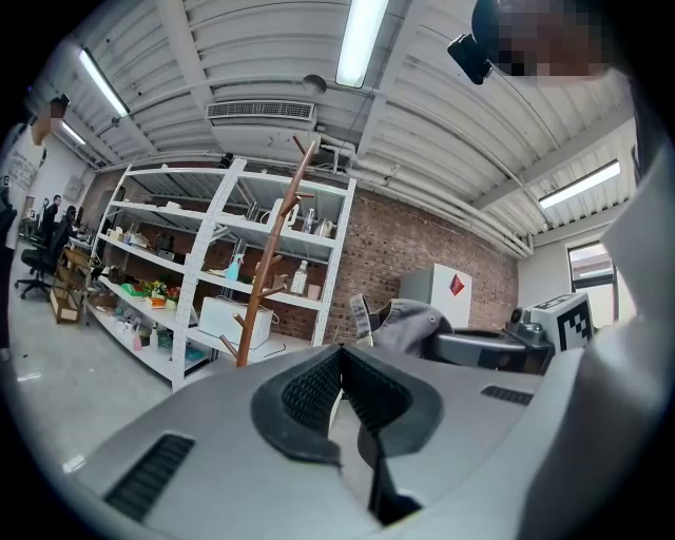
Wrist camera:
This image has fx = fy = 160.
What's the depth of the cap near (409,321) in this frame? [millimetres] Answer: 158 mm
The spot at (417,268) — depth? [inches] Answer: 72.5 in
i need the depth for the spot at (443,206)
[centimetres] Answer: 177.2 cm
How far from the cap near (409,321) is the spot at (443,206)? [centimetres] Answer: 224.0 cm
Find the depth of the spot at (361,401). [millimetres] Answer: 79 mm
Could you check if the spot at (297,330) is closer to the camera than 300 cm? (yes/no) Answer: yes
